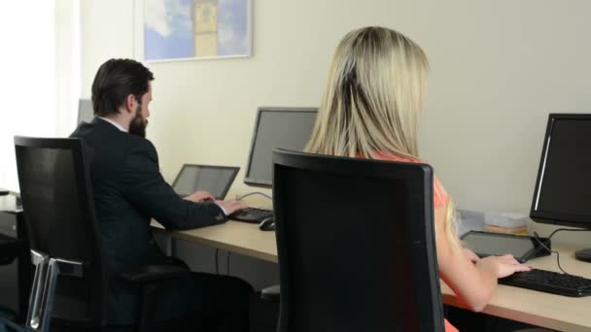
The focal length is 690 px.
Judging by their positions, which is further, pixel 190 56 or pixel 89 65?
pixel 89 65

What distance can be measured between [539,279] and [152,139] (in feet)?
8.65

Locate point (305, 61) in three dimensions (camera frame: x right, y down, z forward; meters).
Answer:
(0.04, -0.46, 3.01)

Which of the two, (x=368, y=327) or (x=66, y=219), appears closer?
(x=368, y=327)

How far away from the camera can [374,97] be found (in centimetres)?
142

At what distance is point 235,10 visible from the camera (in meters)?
3.28

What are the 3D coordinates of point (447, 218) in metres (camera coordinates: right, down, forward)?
(0.30, 0.10, 1.33)

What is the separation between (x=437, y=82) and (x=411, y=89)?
1.16m

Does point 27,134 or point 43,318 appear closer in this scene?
point 43,318

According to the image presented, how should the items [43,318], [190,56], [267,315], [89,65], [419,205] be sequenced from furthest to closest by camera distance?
[89,65], [190,56], [267,315], [43,318], [419,205]

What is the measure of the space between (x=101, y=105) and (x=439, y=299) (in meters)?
1.64

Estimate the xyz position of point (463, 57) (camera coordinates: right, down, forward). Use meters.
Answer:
(0.61, -0.39, 2.48)

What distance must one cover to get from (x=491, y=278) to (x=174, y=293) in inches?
42.4

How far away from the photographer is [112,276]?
221cm

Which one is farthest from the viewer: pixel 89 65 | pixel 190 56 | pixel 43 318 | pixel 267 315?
pixel 89 65

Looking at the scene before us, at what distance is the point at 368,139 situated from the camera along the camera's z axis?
4.64 ft

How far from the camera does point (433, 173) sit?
1.15m

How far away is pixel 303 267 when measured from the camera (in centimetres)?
139

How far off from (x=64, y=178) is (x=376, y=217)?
118cm

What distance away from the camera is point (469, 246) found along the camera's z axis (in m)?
2.04

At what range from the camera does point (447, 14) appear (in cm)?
251

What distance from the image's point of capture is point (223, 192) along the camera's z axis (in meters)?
2.97

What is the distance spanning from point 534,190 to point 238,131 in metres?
1.58
